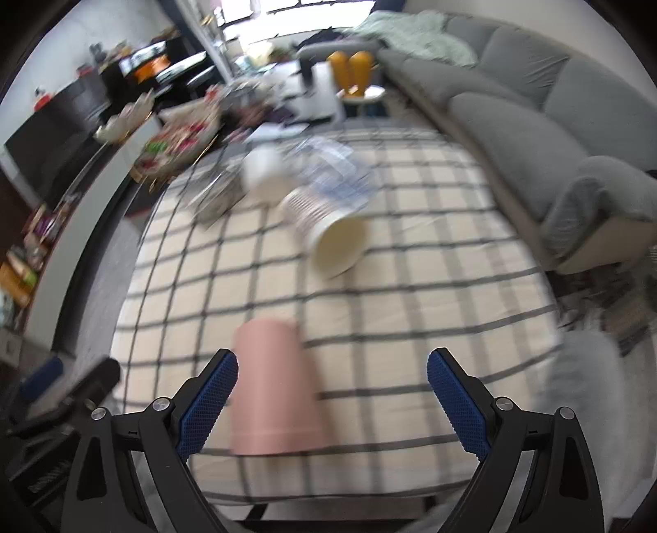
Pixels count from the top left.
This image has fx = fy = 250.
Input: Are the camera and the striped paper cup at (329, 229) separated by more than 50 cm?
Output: No.
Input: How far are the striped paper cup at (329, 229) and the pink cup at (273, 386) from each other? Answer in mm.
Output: 142 mm
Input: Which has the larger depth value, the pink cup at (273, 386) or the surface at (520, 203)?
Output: The surface at (520, 203) is deeper.
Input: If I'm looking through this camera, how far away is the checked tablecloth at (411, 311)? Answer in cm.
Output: It's about 24.7 cm away.
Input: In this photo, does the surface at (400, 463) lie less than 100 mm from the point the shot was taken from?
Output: No.
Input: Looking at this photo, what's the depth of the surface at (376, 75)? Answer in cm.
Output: The depth is 163.2 cm.
